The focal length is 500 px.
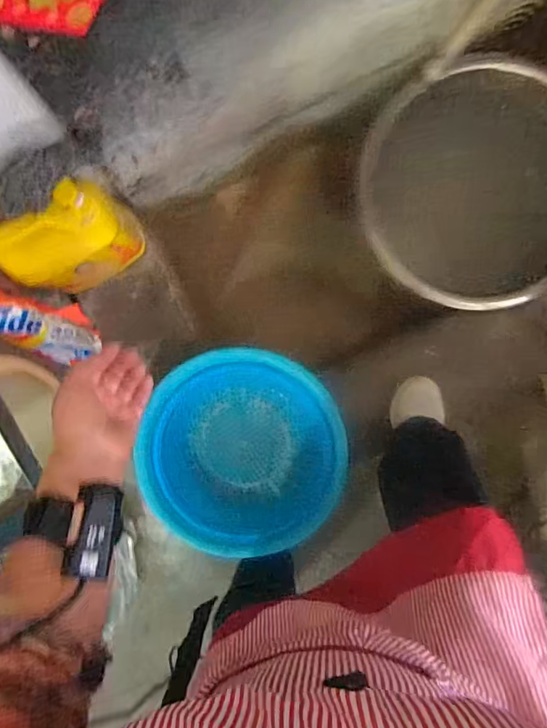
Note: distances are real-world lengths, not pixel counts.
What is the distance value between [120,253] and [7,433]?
1.344ft

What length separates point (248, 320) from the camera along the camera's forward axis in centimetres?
121.6

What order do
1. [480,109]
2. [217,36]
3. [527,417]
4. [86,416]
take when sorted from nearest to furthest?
[86,416]
[217,36]
[480,109]
[527,417]

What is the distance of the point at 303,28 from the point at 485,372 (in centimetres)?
75.2

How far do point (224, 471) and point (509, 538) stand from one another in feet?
1.799

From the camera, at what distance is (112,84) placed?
617 mm

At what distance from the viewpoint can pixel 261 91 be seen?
81.2cm

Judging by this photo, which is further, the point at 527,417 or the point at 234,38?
the point at 527,417

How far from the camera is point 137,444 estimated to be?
0.905 metres

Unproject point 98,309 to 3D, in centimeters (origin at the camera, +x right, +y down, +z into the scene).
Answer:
(-35.2, -10.8, 100.9)

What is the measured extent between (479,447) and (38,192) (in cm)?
97.3

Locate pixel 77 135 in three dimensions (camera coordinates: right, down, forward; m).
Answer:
(-0.255, -0.296, 0.673)

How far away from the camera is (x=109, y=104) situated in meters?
0.647

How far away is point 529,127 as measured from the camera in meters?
0.927

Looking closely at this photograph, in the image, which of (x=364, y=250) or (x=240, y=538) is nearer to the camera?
(x=240, y=538)

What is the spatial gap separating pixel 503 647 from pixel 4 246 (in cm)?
81.9

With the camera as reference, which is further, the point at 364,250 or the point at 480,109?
the point at 364,250

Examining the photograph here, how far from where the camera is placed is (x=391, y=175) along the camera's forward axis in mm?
1034

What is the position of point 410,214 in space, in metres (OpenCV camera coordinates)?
(0.281, -0.305, 1.081)

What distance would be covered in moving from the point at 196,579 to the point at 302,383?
633 millimetres

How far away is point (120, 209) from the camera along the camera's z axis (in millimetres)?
863

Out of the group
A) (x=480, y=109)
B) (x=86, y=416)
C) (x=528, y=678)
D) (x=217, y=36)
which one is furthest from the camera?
(x=480, y=109)

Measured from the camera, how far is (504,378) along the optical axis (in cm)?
110.5
